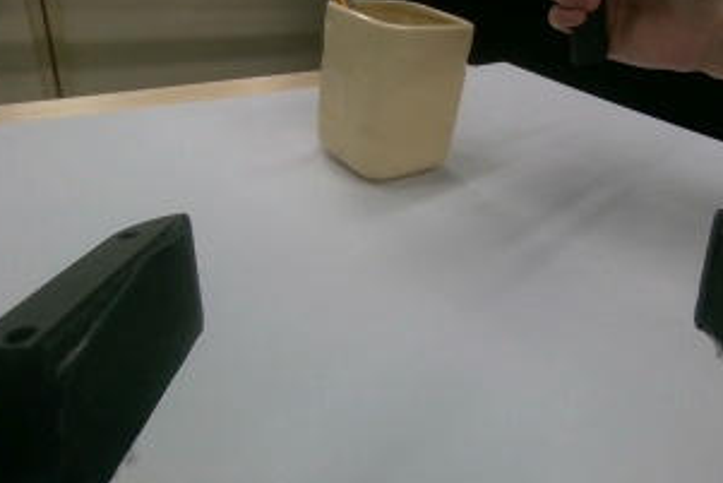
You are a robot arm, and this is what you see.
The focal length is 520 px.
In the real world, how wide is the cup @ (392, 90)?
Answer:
~97 millimeters
